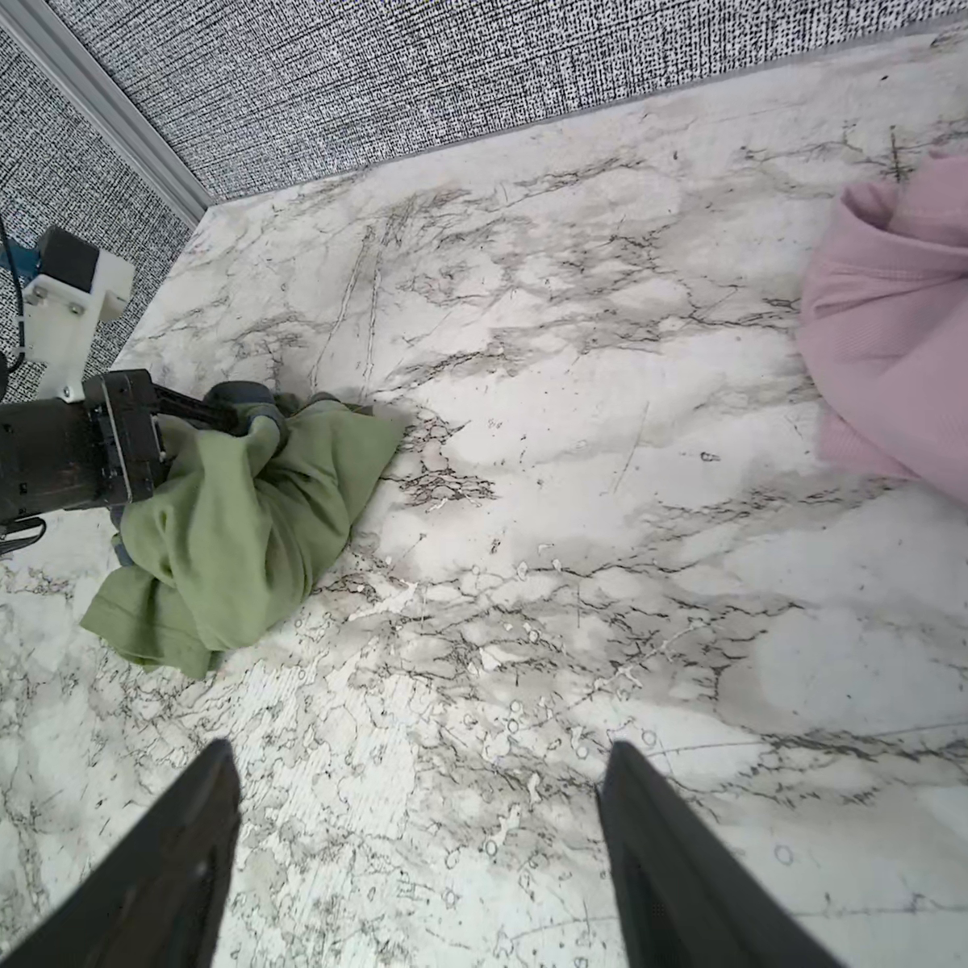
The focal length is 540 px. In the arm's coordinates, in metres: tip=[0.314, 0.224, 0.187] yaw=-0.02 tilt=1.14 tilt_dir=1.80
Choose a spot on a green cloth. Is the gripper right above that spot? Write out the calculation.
Green cloth: pixel (242, 536)
Going straight down, the gripper lands at: (617, 825)
Error right in the image ≈ -0.162 m
Error up in the image ≈ 0.129 m
Image right, in the arm's axes = (cos(yaw), sin(yaw)) = (cos(-0.02), sin(-0.02)) = (1.000, -0.020)
Image up, in the arm's axes = (-sin(yaw), cos(yaw)) = (0.020, 1.000)
Move = error right × image right + error up × image up = -0.162 × (1.000, -0.020) + 0.129 × (0.020, 1.000) = (-0.159, 0.132) m
Goal = tip + move = (0.314, 0.224) + (-0.159, 0.132) = (0.155, 0.356) m
Distance to move = √((-0.159)² + 0.132²) = 0.207 m
Lined up (within 0.02 m)? 0.207 ≥ 0.02, so no
